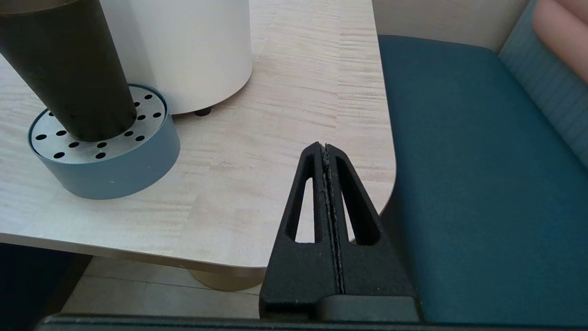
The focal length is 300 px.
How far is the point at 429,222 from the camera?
59.4 cm

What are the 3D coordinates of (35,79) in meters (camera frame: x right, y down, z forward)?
(-0.188, -0.063, 0.210)

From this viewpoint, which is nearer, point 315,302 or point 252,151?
point 315,302

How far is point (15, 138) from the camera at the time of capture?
32.7 cm

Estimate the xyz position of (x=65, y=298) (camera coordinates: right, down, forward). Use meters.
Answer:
(-0.737, 0.419, 0.930)

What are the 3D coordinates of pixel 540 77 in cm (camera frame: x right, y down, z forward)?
(80.6, -29.7, 95.0)

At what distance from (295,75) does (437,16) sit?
1006 millimetres

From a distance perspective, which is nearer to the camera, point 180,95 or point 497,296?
point 180,95

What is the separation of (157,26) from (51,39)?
0.097m

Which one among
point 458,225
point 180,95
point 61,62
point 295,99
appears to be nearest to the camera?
point 61,62

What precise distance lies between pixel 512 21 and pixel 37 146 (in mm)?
1455

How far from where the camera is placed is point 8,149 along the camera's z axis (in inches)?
12.39

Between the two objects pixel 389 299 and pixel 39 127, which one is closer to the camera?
pixel 389 299

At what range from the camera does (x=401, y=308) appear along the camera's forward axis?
0.208 feet

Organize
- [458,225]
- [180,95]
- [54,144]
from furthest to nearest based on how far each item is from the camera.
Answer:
[458,225]
[180,95]
[54,144]

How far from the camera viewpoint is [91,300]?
3.134ft

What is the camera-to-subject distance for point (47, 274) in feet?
2.826

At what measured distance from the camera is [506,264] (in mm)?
539

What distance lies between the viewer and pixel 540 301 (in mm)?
494

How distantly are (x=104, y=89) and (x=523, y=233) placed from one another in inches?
28.86

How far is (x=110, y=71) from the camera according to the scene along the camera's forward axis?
0.766 feet

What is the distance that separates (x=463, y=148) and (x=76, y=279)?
49.86 inches

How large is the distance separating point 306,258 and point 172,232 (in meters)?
0.212
